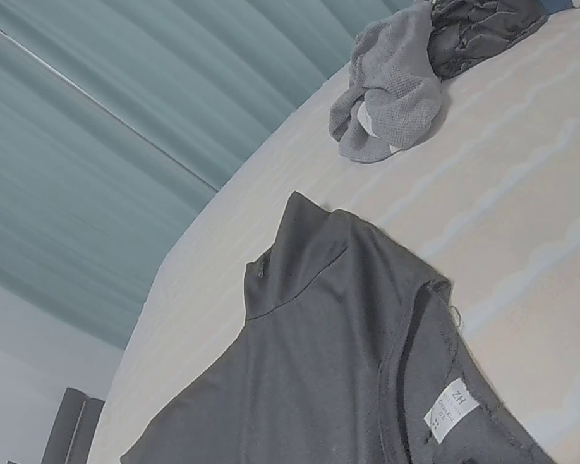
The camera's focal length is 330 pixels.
direct distance pixel column 510, row 438–pixel column 508, row 304 (mm):
76
more remote of pixel column 76, row 291 and pixel column 215, row 219:
pixel column 76, row 291
pixel column 309, row 176 z-depth (mm):
577
pixel column 508, row 304-pixel column 303, row 429 closer to camera:
pixel column 508, row 304
viewer distance to pixel column 171, row 50 (mm):
1498
depth reading for pixel column 510, row 438 (mm):
106
pixel column 76, row 291 to pixel column 171, row 50 straight line (mm):
1695
pixel column 309, row 176 ↔ pixel column 303, row 429 distance (mm):
439
